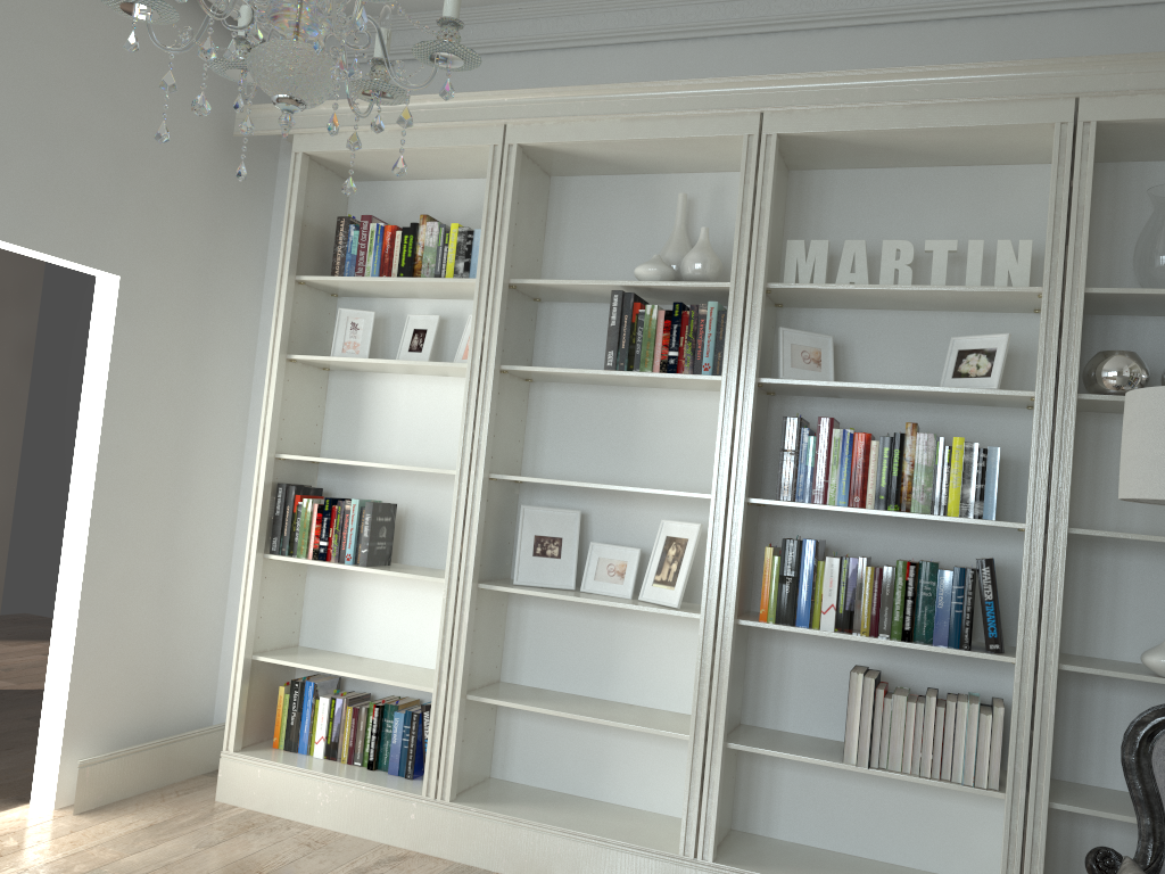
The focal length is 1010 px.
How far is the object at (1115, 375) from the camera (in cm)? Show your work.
Endpoints: (1082, 373), (1148, 373)
Physical span ≈ 20.3 cm
Span in the image = 1148 - 1082 = 66 px
Distance = focal length · physical span / span in the image = 1010 · 20.3 / 66 = 310.7 cm
